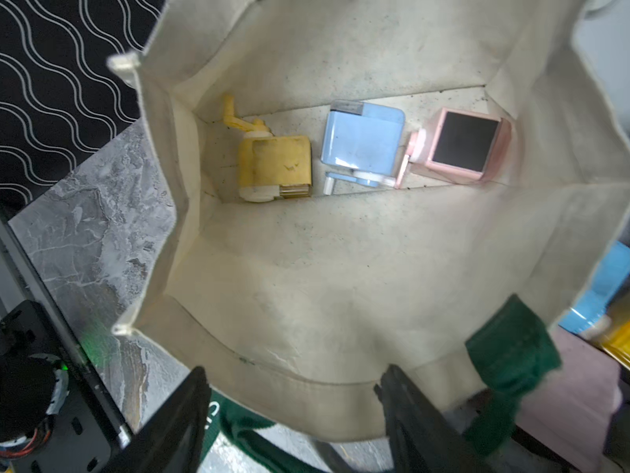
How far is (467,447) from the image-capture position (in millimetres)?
63

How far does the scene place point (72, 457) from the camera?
217mm

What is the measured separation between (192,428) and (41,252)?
1.266 ft

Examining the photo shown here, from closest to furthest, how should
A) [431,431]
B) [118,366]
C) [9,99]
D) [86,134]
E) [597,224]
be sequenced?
[431,431], [597,224], [118,366], [9,99], [86,134]

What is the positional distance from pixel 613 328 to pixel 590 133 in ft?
0.577

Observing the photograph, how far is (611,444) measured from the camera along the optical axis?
182 millimetres

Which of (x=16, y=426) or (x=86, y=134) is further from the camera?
(x=86, y=134)

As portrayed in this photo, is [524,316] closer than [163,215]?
Yes

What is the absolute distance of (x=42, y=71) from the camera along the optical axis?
0.333 meters

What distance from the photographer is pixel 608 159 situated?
0.120 m

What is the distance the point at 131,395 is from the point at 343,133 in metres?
0.314

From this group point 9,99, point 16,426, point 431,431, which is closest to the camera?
point 431,431

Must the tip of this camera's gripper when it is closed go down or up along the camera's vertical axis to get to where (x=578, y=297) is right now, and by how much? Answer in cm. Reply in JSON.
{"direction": "up", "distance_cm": 2.6}

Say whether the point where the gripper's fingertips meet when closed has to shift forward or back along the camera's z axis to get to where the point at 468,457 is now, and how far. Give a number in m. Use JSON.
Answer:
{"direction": "back", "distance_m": 0.035}

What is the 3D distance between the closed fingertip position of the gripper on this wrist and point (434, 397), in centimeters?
9.1

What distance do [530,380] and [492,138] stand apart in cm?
18.2

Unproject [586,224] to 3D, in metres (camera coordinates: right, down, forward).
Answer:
(0.122, -0.005, 0.127)

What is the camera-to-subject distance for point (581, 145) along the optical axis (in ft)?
0.419

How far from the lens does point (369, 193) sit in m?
0.297

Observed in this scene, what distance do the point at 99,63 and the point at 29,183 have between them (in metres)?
0.204

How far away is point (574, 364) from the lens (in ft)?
0.654

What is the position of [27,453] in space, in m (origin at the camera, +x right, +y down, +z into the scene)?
(-0.246, 0.173, 0.212)

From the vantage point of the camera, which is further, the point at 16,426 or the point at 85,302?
the point at 85,302

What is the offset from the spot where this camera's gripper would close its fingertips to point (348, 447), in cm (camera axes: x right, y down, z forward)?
(3.2, 11.6, 13.1)

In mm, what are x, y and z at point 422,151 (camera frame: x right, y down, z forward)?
(102, -77, 261)

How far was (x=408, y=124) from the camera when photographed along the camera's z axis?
0.282 metres

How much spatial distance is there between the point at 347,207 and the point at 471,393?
0.629 ft
